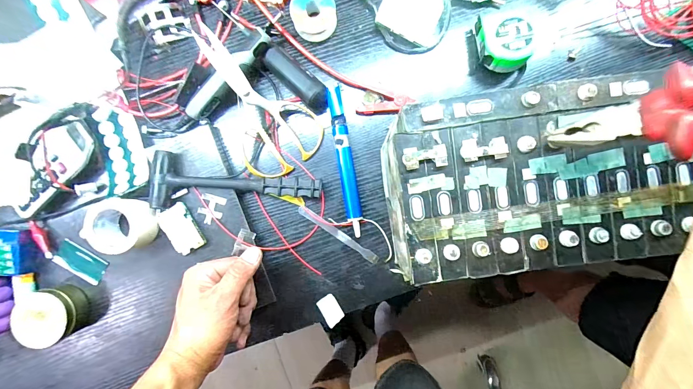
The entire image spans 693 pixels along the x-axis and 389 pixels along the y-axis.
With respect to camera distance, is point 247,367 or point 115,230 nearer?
point 115,230

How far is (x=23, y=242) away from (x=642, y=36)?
805 millimetres

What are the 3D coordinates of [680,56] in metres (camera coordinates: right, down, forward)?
(0.420, -0.174, 0.403)

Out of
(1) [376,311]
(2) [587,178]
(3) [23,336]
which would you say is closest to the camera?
(2) [587,178]

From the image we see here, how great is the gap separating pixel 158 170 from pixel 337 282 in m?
0.260

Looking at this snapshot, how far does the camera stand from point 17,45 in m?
0.366

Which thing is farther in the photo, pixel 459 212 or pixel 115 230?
pixel 115 230

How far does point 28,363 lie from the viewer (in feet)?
1.379

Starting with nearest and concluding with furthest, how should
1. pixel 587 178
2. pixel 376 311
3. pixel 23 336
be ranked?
pixel 587 178 < pixel 23 336 < pixel 376 311

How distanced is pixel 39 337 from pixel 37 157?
0.215 meters

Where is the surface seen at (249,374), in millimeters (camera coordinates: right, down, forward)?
(-345, 643, 1139)

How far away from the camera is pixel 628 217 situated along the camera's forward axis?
30.8 centimetres

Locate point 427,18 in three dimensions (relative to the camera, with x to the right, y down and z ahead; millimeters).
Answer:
(99, -216, 394)

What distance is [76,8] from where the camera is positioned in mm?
387

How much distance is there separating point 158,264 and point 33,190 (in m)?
0.167

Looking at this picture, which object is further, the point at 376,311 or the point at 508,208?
the point at 376,311

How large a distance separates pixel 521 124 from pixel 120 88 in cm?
46.9

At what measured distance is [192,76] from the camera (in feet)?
1.310

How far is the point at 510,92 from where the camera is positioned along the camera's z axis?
1.014ft

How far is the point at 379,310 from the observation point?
3.412ft

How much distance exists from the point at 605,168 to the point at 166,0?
54.1cm

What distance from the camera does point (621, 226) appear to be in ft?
1.007

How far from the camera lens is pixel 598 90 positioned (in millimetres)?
305
